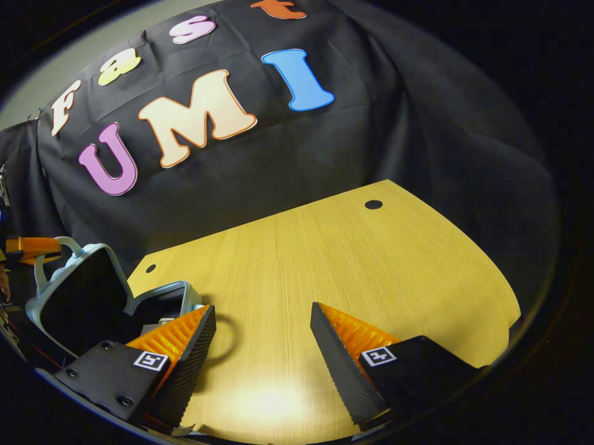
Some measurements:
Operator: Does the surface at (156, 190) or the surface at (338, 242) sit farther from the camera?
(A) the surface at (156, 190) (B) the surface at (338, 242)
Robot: A
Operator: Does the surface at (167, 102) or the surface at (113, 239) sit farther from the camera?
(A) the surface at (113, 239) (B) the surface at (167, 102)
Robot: A
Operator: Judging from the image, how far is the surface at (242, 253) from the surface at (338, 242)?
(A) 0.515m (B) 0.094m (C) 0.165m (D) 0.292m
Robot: D
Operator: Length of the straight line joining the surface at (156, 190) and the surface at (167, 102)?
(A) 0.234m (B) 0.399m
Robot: B
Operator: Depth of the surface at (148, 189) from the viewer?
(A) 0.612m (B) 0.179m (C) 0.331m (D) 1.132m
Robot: A
